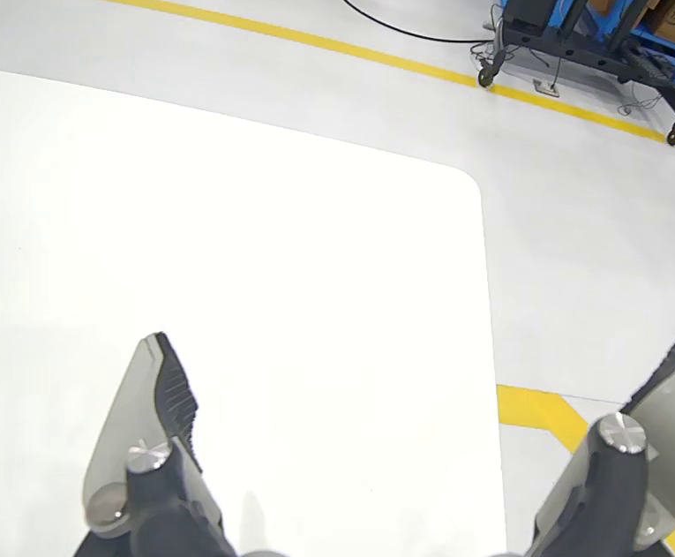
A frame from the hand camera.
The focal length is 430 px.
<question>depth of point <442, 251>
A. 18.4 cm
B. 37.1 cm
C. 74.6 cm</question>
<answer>B.</answer>
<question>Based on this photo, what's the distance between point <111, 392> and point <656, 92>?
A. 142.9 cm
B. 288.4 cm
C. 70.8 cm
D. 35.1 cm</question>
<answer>B.</answer>
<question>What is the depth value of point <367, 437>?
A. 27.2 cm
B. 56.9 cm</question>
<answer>A.</answer>
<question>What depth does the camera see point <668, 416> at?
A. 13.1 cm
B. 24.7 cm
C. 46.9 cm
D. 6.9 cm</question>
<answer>D.</answer>
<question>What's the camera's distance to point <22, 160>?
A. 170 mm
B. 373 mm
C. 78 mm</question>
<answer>B.</answer>
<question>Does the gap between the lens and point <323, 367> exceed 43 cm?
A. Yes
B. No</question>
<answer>B.</answer>
